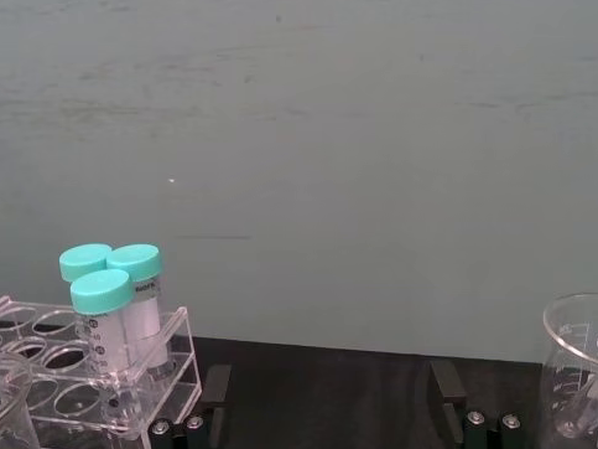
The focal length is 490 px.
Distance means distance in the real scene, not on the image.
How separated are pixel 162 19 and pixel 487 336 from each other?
24.07 inches

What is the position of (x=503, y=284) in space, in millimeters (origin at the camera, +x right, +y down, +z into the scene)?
(274, 80, 658)

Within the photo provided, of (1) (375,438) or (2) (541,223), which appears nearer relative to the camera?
(1) (375,438)

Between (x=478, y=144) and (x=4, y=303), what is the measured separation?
52.1 cm

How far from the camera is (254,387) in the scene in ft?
1.22

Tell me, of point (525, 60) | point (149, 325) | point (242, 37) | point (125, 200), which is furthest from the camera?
point (125, 200)

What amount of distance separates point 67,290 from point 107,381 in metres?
0.59

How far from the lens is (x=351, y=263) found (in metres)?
0.69

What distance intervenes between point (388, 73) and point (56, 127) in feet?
1.56

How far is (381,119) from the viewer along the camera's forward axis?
0.60m

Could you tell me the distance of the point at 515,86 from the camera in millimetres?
559

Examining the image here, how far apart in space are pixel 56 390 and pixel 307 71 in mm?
439

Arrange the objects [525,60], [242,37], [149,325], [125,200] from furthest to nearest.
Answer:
1. [125,200]
2. [242,37]
3. [525,60]
4. [149,325]

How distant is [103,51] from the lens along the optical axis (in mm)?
636

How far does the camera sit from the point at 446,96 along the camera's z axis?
57.7cm

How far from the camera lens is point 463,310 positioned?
684 millimetres

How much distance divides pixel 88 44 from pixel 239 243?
13.39 inches

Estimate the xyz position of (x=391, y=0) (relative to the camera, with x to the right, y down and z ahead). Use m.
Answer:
(0.107, -0.256, 0.546)

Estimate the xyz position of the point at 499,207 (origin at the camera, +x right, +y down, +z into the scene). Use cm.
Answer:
(25.5, -2.2, 61.9)

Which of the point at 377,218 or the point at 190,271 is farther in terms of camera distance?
the point at 190,271

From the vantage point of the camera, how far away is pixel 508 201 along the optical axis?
0.61 m

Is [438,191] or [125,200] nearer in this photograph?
[438,191]

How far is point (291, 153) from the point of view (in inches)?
25.28
